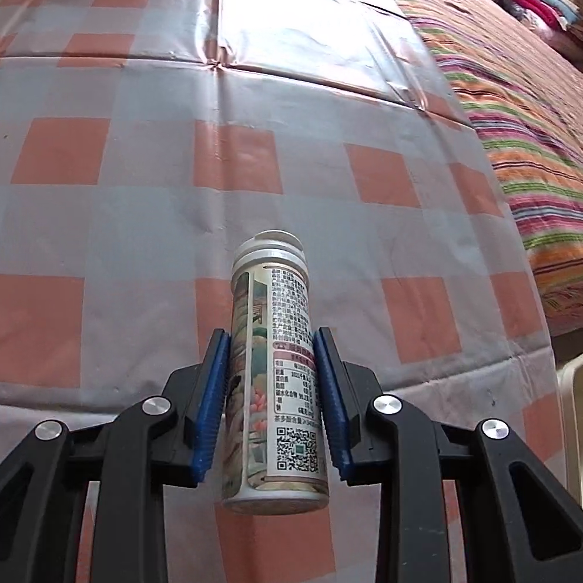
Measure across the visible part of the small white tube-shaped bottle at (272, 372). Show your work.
True size ≈ 2.5 cm
Opposite edges: (230, 376), (315, 369)
Apparent size = √((315 - 230)² + (376 - 369)²) = 85 px
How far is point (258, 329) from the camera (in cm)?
10.7
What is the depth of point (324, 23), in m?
0.35
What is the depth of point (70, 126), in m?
0.19
